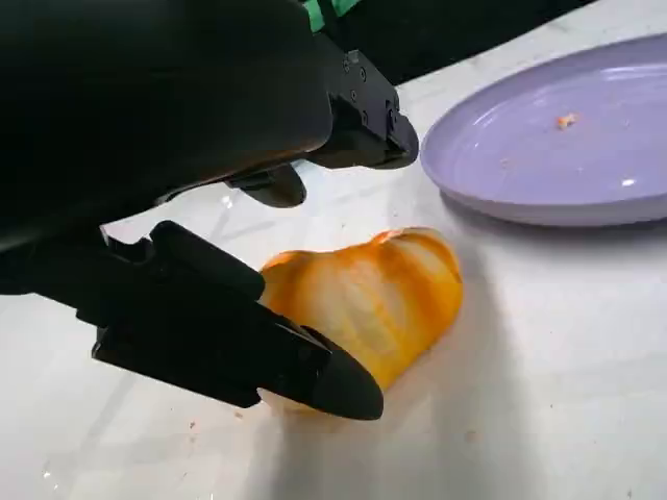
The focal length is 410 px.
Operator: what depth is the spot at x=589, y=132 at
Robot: about 24.3 cm
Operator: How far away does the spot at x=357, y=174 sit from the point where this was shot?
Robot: about 33.9 cm
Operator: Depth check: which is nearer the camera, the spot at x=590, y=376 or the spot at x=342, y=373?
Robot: the spot at x=342, y=373
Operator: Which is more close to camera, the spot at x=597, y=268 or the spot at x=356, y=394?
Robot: the spot at x=356, y=394
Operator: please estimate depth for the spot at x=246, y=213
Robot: about 36.7 cm
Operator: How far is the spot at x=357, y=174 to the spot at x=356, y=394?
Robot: about 24.8 cm
